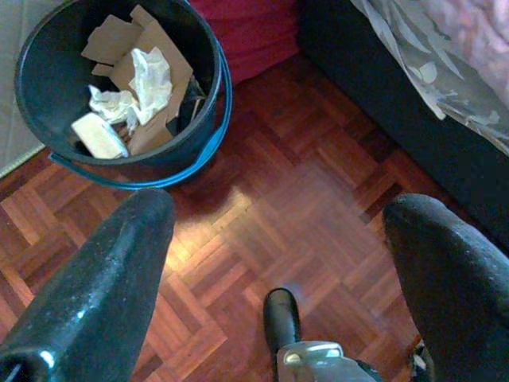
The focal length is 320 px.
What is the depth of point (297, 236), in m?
0.69
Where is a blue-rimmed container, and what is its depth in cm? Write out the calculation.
Position in the image: (53, 76)
Edge pixels: (17, 94), (231, 94)
Span in the image = 231 - 17 = 214 px
Real span ~ 31.9 cm
Depth = focal length * real span / span in the image = 320 * 31.9 / 214 = 47.7 cm
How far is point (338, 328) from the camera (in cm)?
64.0
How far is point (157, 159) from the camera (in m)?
0.47
